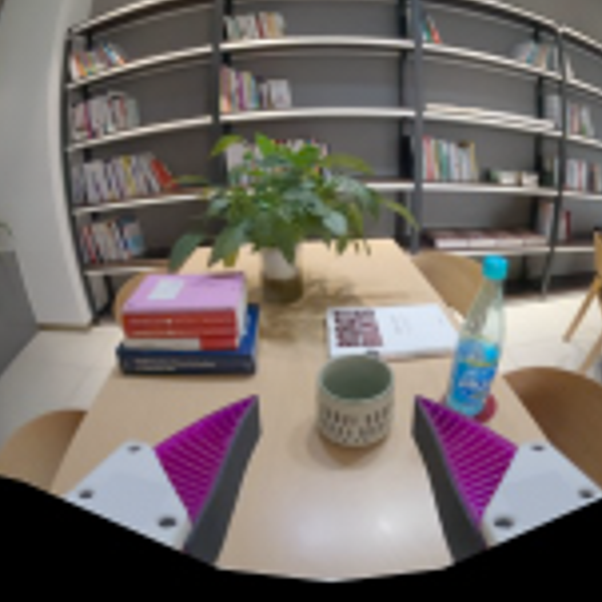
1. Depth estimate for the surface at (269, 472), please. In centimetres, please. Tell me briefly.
From the lens, the surface at (269, 472) is about 39.2 cm away.
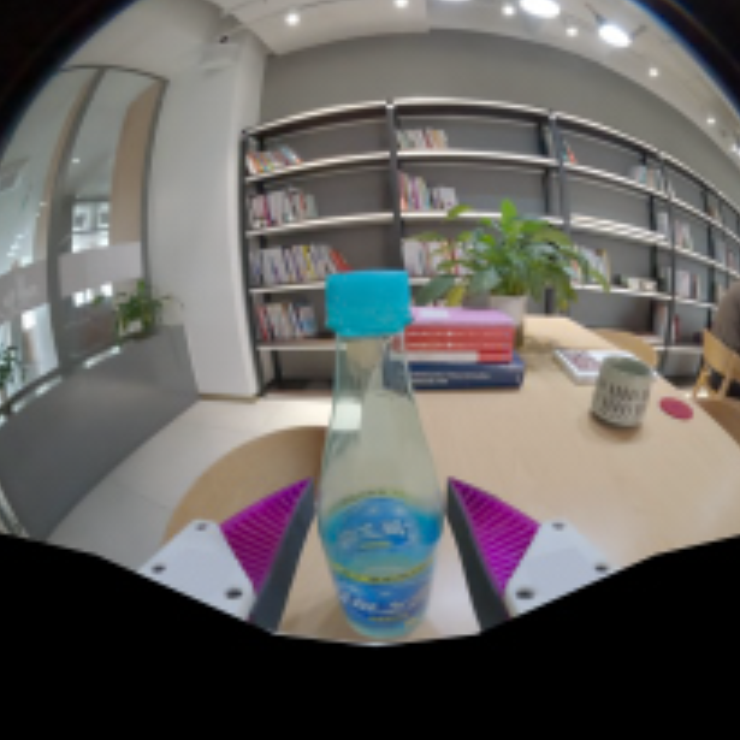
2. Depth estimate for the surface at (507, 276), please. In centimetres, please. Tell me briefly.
From the lens, the surface at (507, 276) is about 61.9 cm away.
